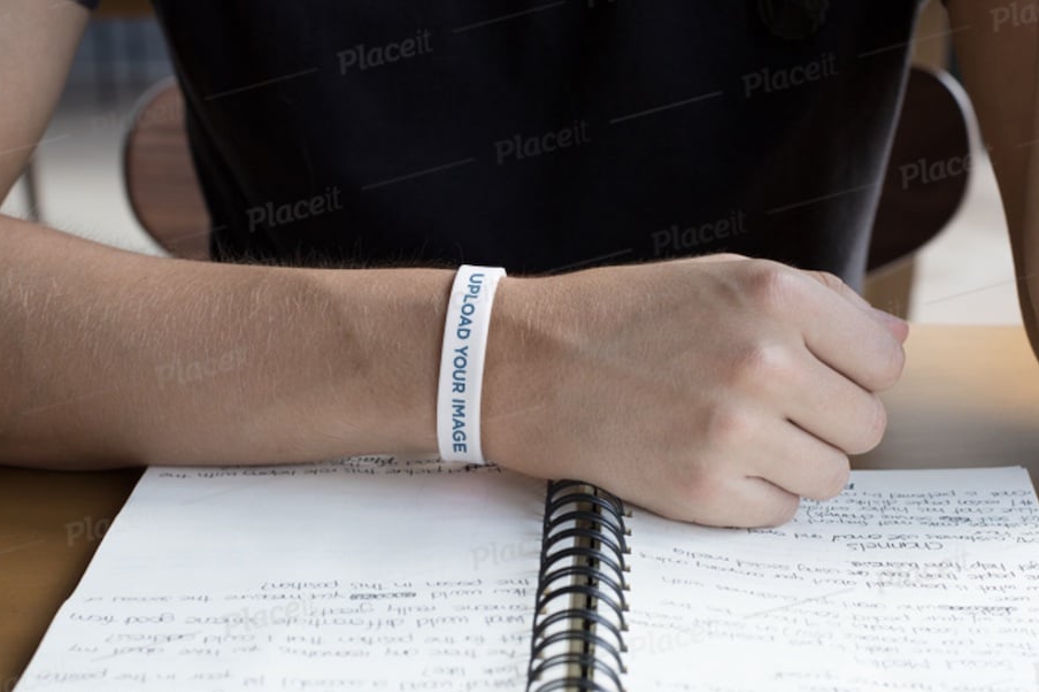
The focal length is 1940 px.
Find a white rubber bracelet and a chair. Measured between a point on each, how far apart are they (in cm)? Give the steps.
White rubber bracelet: pixel (466, 362), depth ≈ 56.3 cm
Chair: pixel (894, 223), depth ≈ 99.2 cm
Gap in the image plane ≈ 21.1 cm
Depth gap = 99.2 − 56.3 = 42.9 cm
Distance = √(gap in the image plane² + depth gap²) = √(21.1² + 42.9²) = 47.8 cm
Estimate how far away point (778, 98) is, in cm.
75.3
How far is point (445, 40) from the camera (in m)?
0.73
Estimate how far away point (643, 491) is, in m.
0.56
